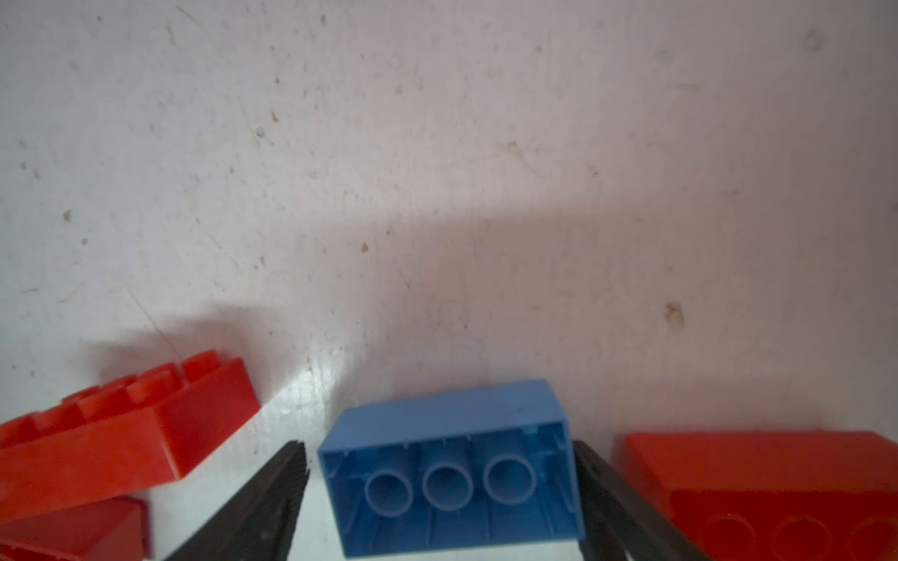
Q1. Suppose this photo were printed on window glass so it reads correctly from indoors. Seen from indoors, is the blue studded plastic brick at (497,470) to the left or right of the red lego at (126,435)?
A1. right

Q2. After rotating the image 360 degrees, does the blue studded plastic brick at (497,470) appear to the left of the red lego at (126,435)?
A2. no

